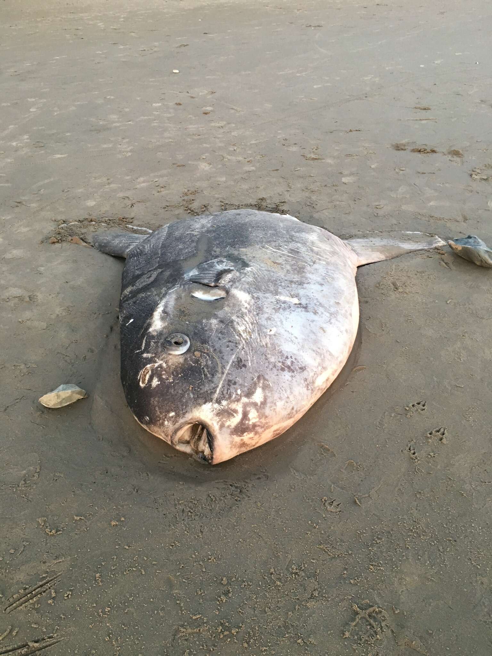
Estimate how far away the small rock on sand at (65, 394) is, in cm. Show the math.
Endpoints: (42, 405), (80, 388)
Actual size ≈ 26.3 cm
Size in the image = √((80 - 42)² + (405 - 388)²) = 42 px
Focal length ≈ 470 px
Distance from the camera = focal length · actual size / size in the image = 470 · 26.3 / 42 = 294.3 cm
